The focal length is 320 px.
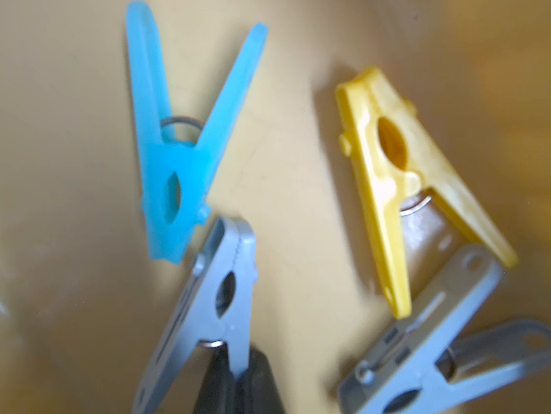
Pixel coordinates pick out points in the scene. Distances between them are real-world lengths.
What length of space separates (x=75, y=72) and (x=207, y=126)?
0.036 meters

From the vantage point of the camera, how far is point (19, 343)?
0.284 feet

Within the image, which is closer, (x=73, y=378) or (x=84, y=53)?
(x=84, y=53)

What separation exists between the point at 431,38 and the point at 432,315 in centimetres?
6.3

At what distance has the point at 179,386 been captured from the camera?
0.307 ft

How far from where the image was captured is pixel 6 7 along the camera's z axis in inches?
2.67

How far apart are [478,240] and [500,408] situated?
0.168 feet

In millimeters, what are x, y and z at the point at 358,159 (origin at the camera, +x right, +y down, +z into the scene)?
(19, -10, 75)

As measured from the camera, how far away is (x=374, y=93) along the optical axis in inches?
2.78

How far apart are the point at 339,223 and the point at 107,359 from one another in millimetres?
78

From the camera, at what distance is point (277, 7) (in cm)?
7.2

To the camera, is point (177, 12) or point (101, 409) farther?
point (101, 409)

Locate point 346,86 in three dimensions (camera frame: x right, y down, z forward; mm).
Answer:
(15, -25, 70)

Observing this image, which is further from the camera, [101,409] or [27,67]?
[101,409]

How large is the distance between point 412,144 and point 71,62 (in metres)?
0.083

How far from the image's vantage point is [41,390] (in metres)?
0.087

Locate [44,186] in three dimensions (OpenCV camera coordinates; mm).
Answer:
(-63, -5, 79)

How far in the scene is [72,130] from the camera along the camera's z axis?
0.249 ft

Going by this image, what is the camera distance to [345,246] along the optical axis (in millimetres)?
87

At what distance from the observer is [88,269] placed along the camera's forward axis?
0.280 ft

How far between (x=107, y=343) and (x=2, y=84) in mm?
72
